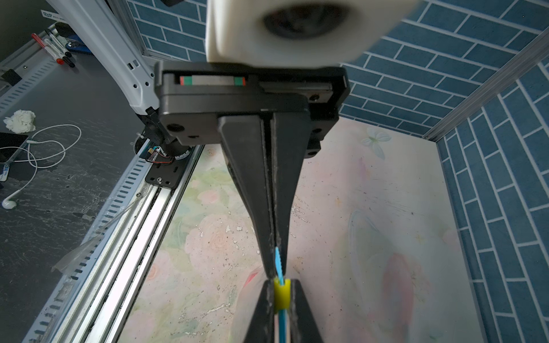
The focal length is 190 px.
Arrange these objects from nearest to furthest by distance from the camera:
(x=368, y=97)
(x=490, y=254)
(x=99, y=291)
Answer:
(x=99, y=291), (x=490, y=254), (x=368, y=97)

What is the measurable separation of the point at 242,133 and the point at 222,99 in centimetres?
1.8

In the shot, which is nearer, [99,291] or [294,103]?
[294,103]

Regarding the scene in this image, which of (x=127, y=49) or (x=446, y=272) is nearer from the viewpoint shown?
(x=127, y=49)

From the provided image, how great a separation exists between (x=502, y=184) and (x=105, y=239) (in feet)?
2.94

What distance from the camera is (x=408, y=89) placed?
57.6cm

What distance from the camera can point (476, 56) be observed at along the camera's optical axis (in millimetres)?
478

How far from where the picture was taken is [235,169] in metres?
0.09

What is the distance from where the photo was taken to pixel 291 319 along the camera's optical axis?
0.07 metres

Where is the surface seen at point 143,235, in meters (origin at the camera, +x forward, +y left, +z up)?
(0.400, 0.282, -0.109)

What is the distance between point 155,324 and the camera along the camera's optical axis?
0.34 metres

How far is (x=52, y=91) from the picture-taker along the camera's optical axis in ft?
1.68

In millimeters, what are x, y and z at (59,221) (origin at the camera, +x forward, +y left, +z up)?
(385, 440, -77)

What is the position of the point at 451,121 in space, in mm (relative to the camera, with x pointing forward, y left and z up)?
(614, -545, 173)

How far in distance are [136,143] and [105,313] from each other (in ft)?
1.12

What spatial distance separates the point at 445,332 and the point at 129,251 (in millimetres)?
675

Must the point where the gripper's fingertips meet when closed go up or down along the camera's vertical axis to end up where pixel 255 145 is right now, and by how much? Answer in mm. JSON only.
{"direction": "up", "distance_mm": 65}

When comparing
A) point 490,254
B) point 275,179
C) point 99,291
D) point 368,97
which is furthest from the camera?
point 368,97

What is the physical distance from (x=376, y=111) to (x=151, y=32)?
741mm

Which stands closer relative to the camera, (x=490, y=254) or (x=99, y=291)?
(x=99, y=291)

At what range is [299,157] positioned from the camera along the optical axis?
9.7cm

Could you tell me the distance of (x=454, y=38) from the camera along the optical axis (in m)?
0.46

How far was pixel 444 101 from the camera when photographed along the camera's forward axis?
0.59 m

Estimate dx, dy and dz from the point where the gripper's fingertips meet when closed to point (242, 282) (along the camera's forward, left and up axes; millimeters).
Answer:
(294, 73, -144)

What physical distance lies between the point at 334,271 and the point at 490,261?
382 mm

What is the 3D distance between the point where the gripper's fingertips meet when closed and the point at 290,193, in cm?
4.4

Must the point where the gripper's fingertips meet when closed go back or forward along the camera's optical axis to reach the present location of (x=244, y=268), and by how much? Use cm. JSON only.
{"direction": "forward", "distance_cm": 30.6}
